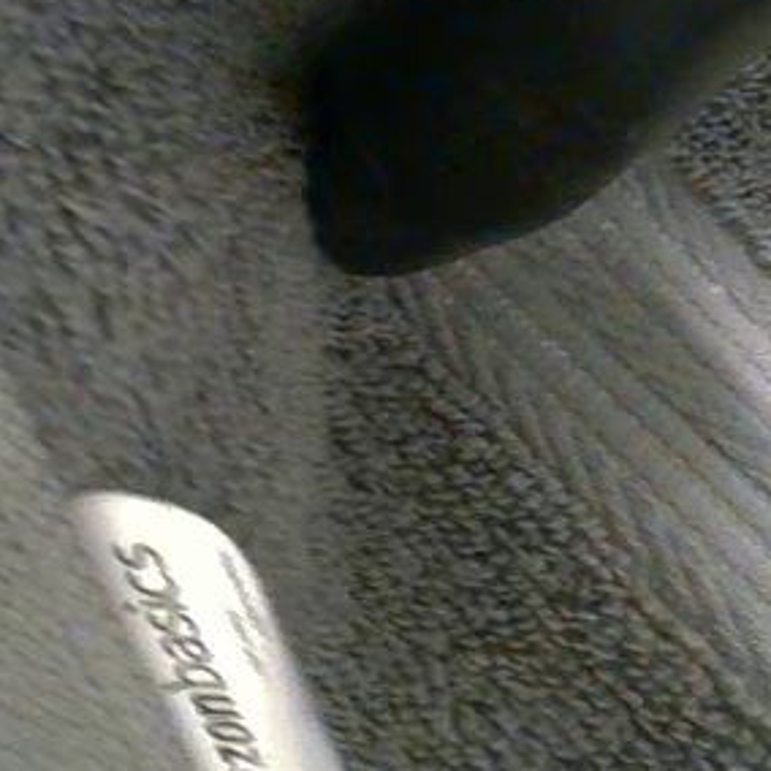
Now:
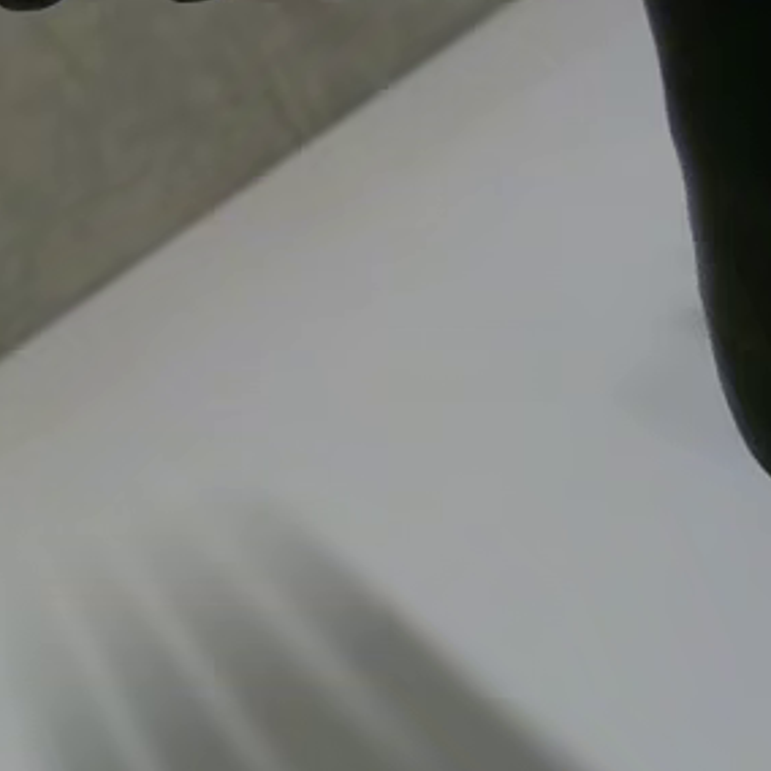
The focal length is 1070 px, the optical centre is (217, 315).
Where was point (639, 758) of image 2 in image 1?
out of view
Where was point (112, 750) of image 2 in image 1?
out of view
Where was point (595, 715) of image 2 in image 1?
out of view
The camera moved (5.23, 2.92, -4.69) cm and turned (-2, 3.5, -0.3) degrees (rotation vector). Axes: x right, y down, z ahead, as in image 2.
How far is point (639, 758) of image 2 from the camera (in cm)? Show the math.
Same point in image 1: out of view, so can't triangulate
Estimated depth ≈ 19.9 cm
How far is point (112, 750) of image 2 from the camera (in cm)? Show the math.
Same point in image 1: out of view, so can't triangulate
Estimated depth ≈ 28.1 cm
